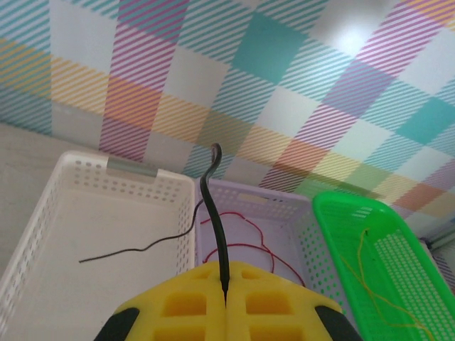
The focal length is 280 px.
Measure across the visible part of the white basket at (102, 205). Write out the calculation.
Actual span ≈ 21.0 cm
Edges: (18, 246), (194, 246)
Span in the image = 194 - 18 = 176 px
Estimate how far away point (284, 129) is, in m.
0.531
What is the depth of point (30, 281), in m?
0.355
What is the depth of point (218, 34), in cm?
40.5
